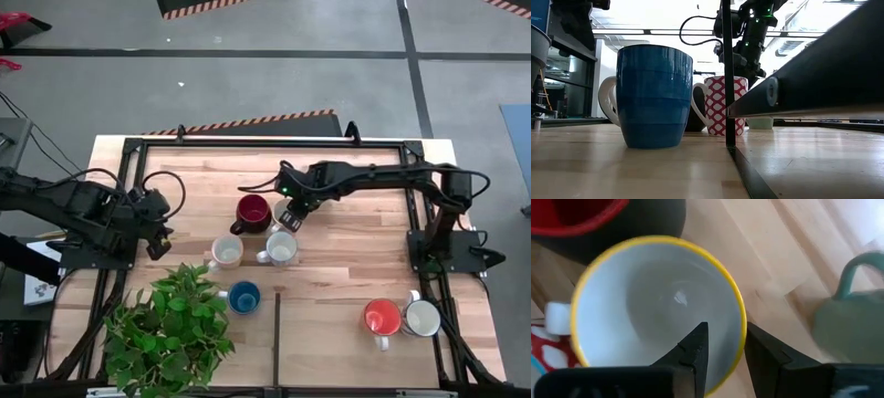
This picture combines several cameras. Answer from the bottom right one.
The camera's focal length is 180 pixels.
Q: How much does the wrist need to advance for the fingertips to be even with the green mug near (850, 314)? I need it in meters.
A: 0.031m.
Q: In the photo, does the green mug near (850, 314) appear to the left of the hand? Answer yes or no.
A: No.
